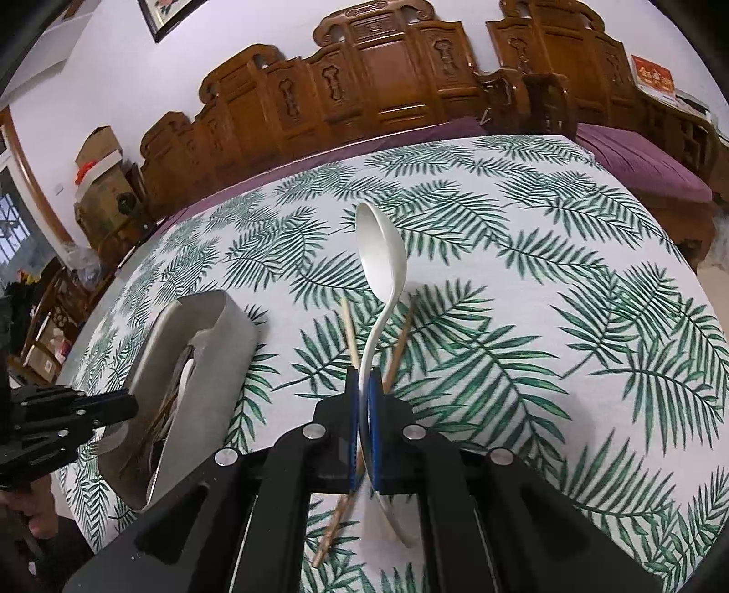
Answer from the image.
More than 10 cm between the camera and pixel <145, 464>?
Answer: yes
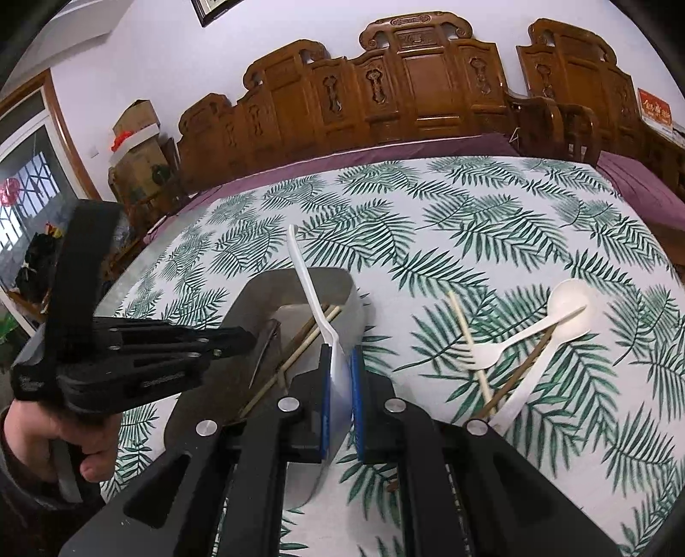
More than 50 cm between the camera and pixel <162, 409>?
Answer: no
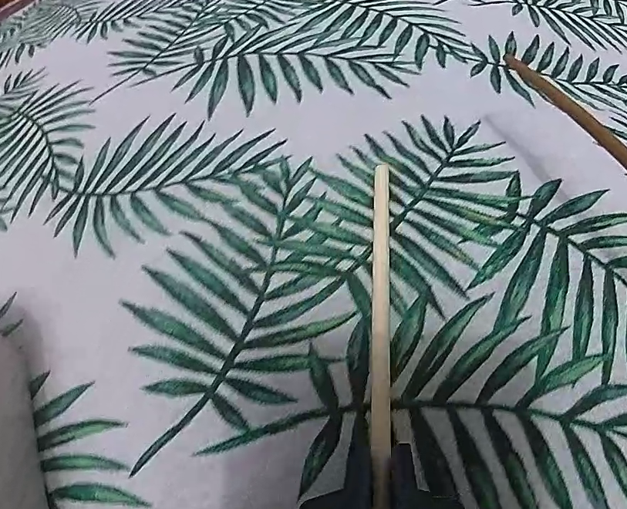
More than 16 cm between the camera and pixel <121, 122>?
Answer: yes
